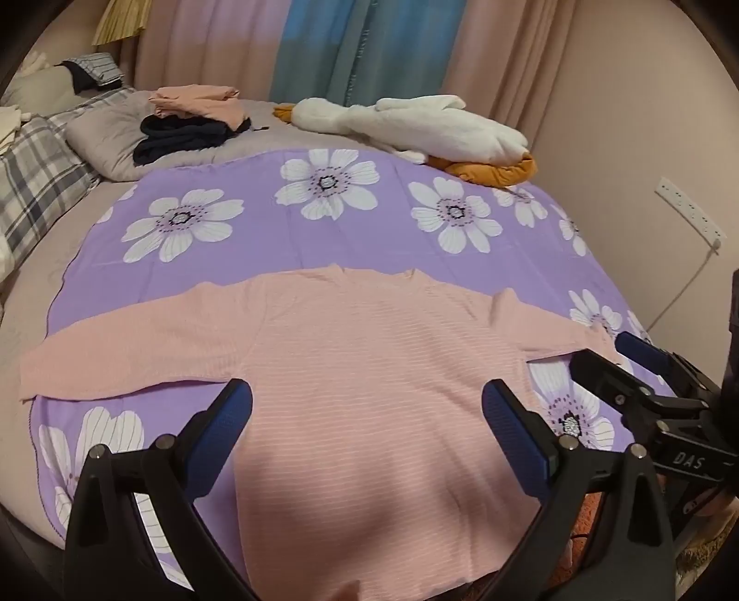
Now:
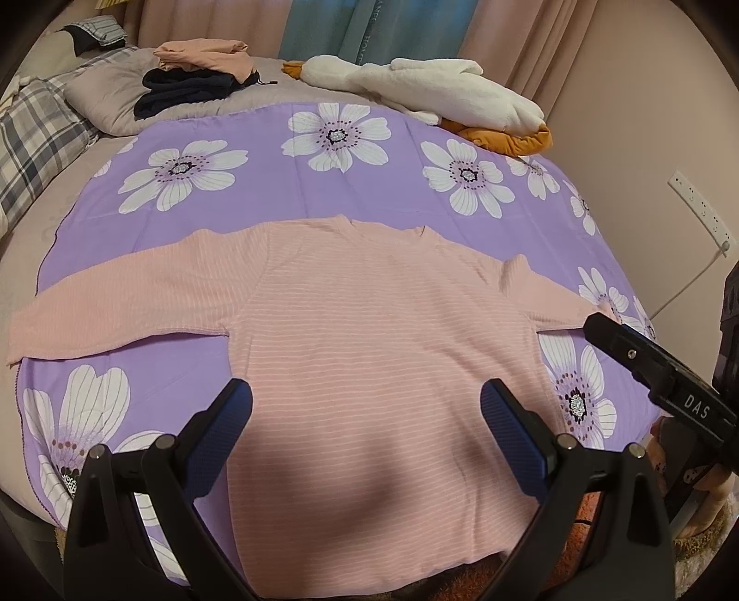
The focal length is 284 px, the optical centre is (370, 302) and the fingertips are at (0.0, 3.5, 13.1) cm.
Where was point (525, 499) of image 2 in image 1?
[520, 521]
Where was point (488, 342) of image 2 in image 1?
[478, 376]
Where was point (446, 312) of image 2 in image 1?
[436, 352]
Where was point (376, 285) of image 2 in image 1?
[368, 331]
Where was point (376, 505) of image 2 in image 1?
[373, 531]
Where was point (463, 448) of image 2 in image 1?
[456, 476]
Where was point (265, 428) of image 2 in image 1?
[271, 465]
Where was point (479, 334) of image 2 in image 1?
[468, 370]
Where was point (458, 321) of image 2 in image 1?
[447, 359]
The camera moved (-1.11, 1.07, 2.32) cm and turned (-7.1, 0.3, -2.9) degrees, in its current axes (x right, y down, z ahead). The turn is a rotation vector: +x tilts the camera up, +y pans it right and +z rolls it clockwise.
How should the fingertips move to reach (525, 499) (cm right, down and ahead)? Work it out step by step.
Match in image 1: (520, 521)
Lens distortion: too large to triangulate
Depth ~ 19.9 cm
Right of the camera ~ 15.4 cm
Down from the camera ~ 19.5 cm
From the fingertips = (right, down, depth) - fingertips = (15.4, 19.5, 19.9) - (0.0, 3.5, 13.1) = (15.4, 16.0, 6.8) cm
Between the fingers? no
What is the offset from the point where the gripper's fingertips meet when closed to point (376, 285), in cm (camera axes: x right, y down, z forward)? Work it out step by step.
Match in image 1: (368, 331)
Lens distortion: too large to triangulate
Depth ~ 31.7 cm
Right of the camera = (x - centre x) * depth / focal length = (376 - 370) * 31.7 / 284 = 0.7 cm
Down from the camera = (y - centre y) * depth / focal length = (285 - 302) * 31.7 / 284 = -1.9 cm
From the fingertips = (right, down, depth) - fingertips = (0.7, -1.9, 31.7) - (0.0, 3.5, 13.1) = (0.7, -5.4, 18.6) cm
Between the fingers? no
